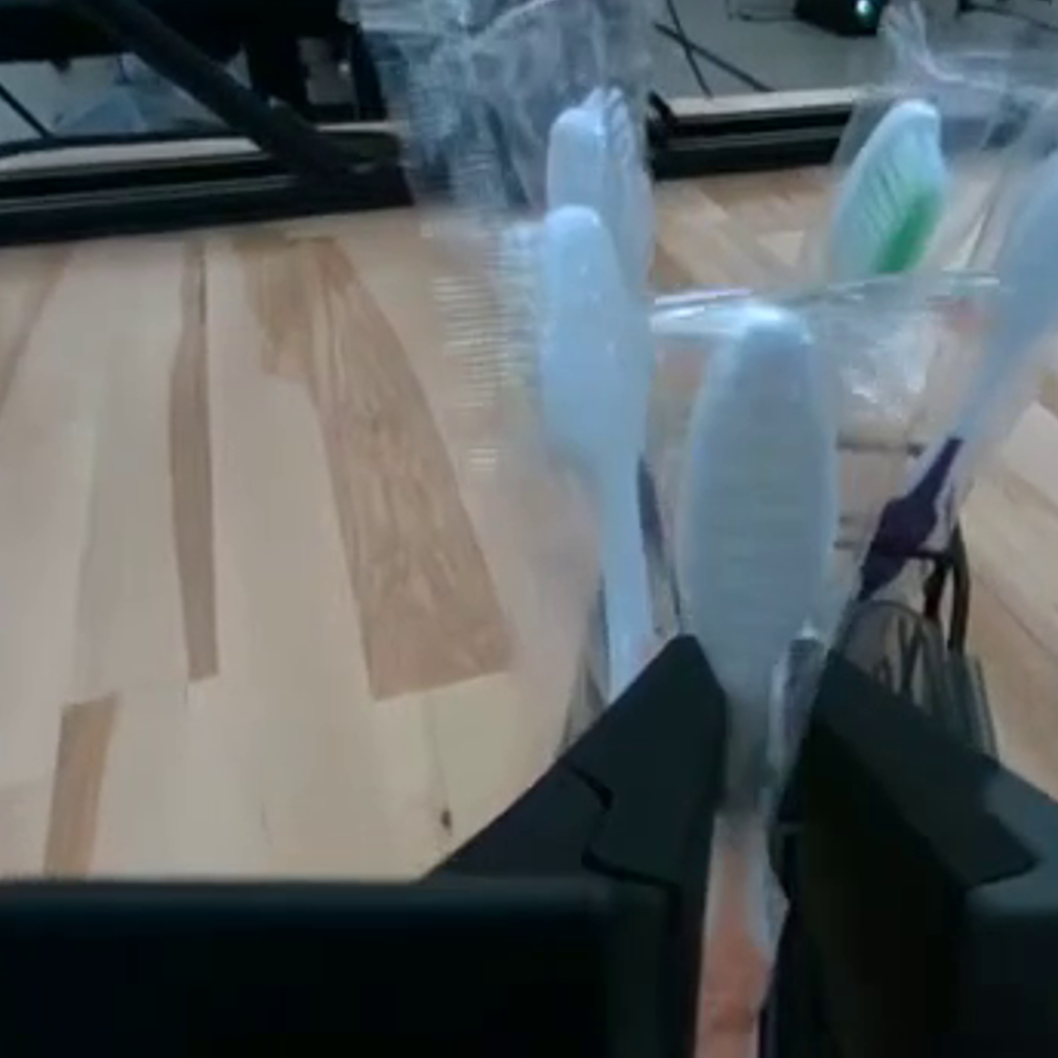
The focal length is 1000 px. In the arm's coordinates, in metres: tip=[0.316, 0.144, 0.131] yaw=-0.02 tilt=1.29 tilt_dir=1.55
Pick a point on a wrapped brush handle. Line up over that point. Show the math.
Wrapped brush handle: pixel (755, 505)
Spot straight below the gripper: (753, 677)
Offset right in the image ≈ -0.002 m
Offset up in the image ≈ -0.004 m
Image right, in the arm's axes = (cos(yaw), sin(yaw)) = (cos(-0.02), sin(-0.02)) = (1.000, -0.020)
Image up, in the arm's axes = (-sin(yaw), cos(yaw)) = (0.020, 1.000)
Move = offset right · image right + offset up · image up = -0.002 · (1.000, -0.020) + (-0.004) · (0.020, 1.000) = (-0.002, -0.004) m
Goal = tip + move = (0.316, 0.144) + (-0.002, -0.004) = (0.314, 0.140) m
Length of the move = √((-0.002)² + (-0.004)²) = 0.004 m
Lined up already (within 0.02 m)? 0.004 < 0.02, so yes
